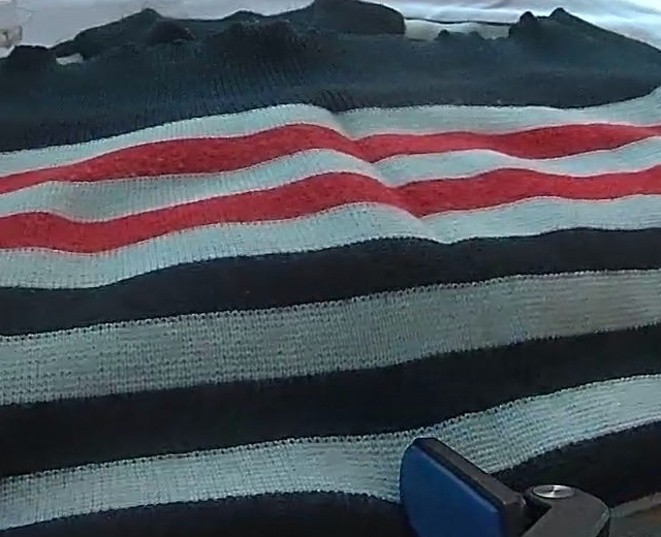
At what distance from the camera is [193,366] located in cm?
17.9

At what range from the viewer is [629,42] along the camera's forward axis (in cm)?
36.6

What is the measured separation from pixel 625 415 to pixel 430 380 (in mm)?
50

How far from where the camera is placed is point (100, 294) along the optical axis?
193 mm

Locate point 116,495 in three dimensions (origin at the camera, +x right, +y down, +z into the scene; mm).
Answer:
(-43, 47, 153)

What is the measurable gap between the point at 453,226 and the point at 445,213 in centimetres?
1.0

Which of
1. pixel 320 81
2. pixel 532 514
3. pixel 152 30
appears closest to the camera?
pixel 532 514

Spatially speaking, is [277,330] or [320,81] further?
[320,81]

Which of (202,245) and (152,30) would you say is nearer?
(202,245)

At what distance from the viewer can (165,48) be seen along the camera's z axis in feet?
1.145

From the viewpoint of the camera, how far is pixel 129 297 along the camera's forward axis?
0.630ft

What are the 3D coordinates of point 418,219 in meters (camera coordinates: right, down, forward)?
(0.026, -0.014, 0.227)

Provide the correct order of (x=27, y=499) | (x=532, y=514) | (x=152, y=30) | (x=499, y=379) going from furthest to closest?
(x=152, y=30)
(x=499, y=379)
(x=27, y=499)
(x=532, y=514)

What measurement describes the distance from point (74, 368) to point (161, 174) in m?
0.091

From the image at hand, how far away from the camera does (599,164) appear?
0.276 metres

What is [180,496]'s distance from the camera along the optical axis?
0.155 metres

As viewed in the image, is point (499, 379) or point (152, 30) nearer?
point (499, 379)

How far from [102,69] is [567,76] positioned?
21.0cm

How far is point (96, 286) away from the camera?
0.197m

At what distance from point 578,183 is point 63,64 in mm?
227

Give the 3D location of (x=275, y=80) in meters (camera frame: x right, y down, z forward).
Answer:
(-0.022, -0.080, 0.325)

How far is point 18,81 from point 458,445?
0.246 m

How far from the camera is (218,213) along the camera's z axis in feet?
0.737
